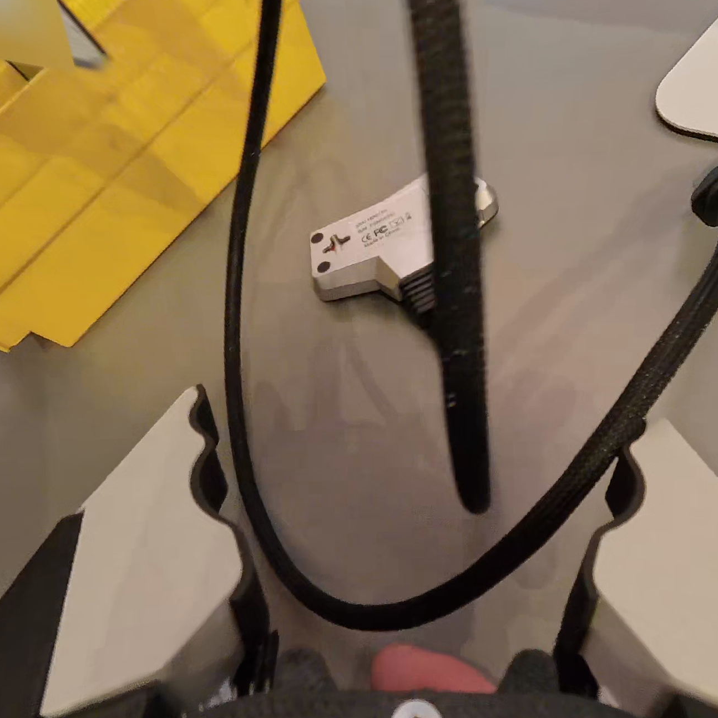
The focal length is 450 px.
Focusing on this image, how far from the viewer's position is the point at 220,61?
12.42 inches

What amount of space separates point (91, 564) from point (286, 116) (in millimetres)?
351

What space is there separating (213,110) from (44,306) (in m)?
0.16

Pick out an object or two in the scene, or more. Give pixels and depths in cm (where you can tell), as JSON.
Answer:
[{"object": "black cable", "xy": [450, 178]}, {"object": "switch", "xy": [372, 247], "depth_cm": 22.8}]

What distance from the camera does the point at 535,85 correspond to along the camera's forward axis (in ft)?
0.91

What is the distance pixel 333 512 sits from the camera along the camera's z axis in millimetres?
183

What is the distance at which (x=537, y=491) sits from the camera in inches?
5.99

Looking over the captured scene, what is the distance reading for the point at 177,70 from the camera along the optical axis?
30.2 cm

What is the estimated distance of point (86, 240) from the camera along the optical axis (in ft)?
1.00

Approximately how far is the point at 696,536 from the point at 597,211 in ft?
0.59

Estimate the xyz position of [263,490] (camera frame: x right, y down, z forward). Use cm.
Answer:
(-4.2, 6.3, 20.5)

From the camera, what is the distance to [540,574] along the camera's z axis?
0.450 feet

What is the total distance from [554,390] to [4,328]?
30.9cm

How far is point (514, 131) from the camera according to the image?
0.26 metres

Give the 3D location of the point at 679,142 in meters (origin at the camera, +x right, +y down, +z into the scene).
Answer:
(0.154, -0.100, 0.210)
